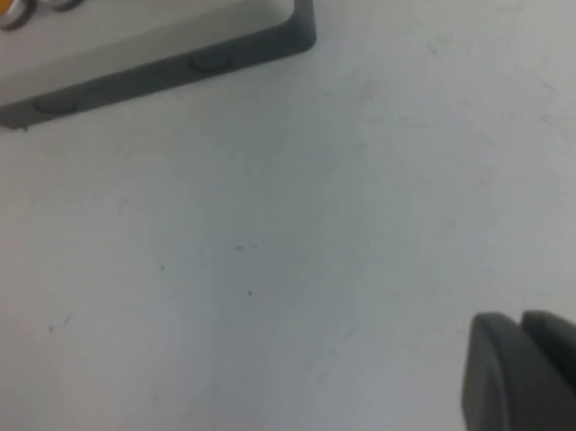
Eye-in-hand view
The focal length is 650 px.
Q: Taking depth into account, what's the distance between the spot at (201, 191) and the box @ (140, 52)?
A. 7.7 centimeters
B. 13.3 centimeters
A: A
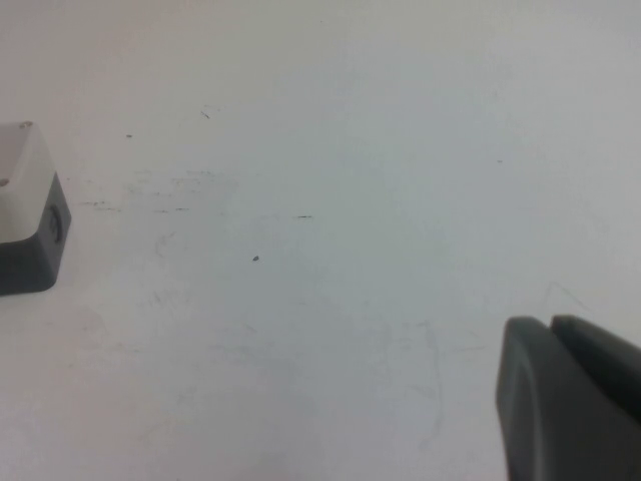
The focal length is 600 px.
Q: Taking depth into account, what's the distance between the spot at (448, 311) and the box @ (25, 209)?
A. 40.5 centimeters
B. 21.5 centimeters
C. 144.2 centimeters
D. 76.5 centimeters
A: B
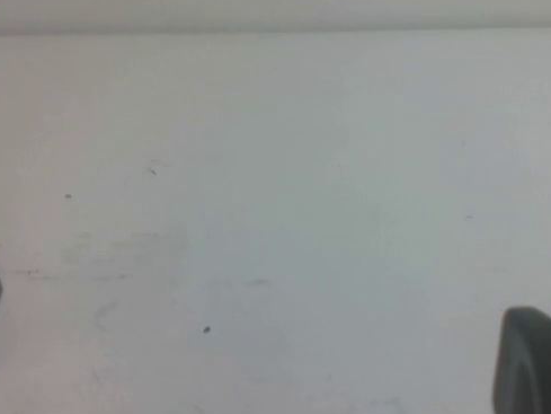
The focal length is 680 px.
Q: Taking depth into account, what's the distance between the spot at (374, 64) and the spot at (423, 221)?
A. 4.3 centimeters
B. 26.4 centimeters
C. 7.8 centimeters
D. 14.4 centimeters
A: B
